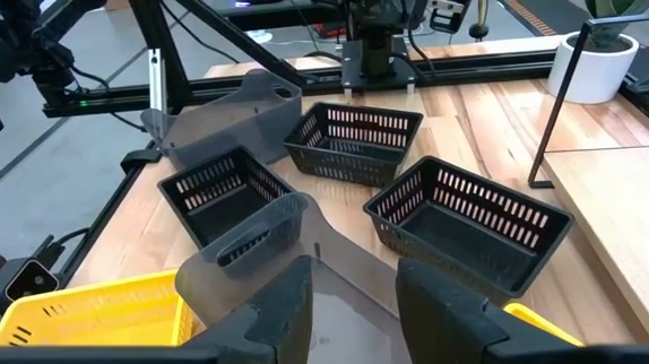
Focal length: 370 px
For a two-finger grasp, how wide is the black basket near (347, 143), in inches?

6 inches

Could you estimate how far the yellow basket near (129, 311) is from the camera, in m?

0.33 meters

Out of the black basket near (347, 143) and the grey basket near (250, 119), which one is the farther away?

The black basket

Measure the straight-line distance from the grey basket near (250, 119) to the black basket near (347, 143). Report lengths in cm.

15 centimeters

